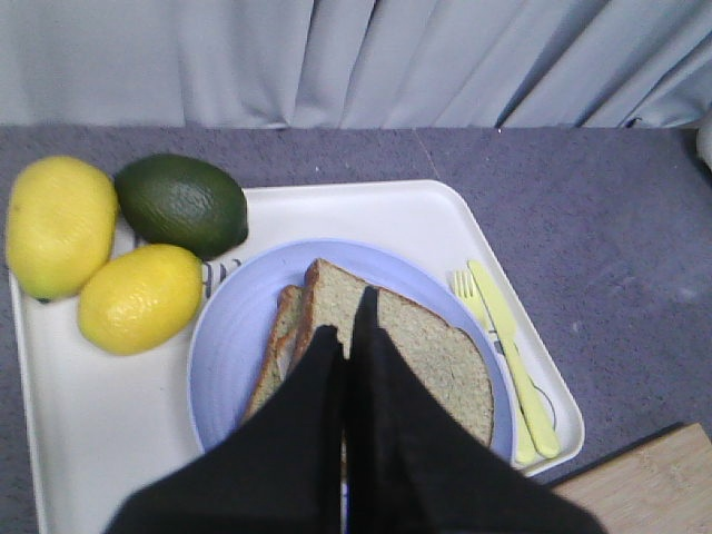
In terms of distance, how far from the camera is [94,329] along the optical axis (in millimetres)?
303

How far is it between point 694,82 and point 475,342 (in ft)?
1.860

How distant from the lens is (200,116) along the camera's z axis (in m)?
0.464

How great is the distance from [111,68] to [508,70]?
0.382m

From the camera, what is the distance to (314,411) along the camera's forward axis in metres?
0.084

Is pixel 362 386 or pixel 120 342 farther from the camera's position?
pixel 120 342

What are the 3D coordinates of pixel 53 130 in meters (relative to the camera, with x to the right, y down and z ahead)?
(-0.225, -0.083, 0.408)

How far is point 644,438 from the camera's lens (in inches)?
18.43

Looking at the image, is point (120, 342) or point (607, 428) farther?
point (607, 428)

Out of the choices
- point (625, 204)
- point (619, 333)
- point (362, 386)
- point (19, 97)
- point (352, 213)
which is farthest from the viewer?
point (625, 204)

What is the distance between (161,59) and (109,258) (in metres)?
0.159

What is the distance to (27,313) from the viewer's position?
1.078 ft

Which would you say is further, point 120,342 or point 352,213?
point 352,213

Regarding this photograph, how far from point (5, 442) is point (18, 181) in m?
0.144

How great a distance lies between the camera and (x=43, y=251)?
1.001 feet

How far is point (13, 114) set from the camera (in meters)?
0.389

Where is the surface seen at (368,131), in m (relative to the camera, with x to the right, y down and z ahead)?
(0.012, -0.112, 0.555)

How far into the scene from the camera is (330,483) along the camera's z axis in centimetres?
7.8

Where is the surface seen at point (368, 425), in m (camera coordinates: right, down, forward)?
(0.002, 0.030, 0.091)

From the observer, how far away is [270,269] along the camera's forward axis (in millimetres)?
402

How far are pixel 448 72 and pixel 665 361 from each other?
35.2 cm

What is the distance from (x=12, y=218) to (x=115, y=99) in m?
0.140

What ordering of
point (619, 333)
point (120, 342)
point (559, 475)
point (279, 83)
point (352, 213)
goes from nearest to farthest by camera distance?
point (120, 342) → point (559, 475) → point (279, 83) → point (352, 213) → point (619, 333)
